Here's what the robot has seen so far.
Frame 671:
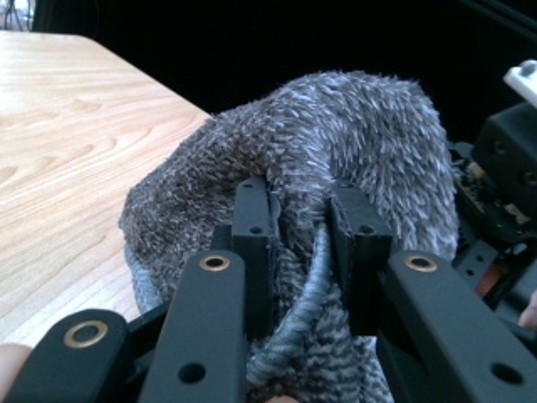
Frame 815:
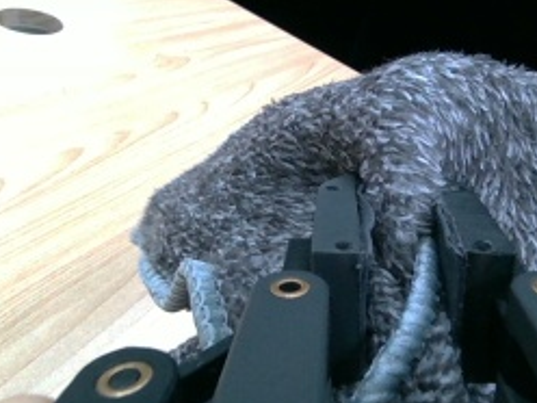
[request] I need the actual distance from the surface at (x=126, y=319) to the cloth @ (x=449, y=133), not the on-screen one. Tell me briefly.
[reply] 0.184 meters or so.
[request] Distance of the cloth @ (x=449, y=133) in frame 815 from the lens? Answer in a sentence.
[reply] The cloth @ (x=449, y=133) in frame 815 sits about 0.103 meters away.
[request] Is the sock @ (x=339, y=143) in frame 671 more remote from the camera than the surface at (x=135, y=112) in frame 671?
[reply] no
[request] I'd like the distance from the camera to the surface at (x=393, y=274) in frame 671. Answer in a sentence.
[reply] The camera is 0.071 meters from the surface at (x=393, y=274) in frame 671.
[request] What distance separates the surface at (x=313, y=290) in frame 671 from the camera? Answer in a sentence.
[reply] Its depth is about 0.087 meters.
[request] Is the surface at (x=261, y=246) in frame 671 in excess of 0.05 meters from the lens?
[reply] yes
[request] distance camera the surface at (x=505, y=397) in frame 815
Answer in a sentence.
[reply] The camera is 0.068 meters from the surface at (x=505, y=397) in frame 815.
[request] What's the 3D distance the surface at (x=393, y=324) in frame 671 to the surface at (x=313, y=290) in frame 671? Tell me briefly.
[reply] roughly 0.020 meters
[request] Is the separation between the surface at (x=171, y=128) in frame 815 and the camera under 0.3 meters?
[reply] no
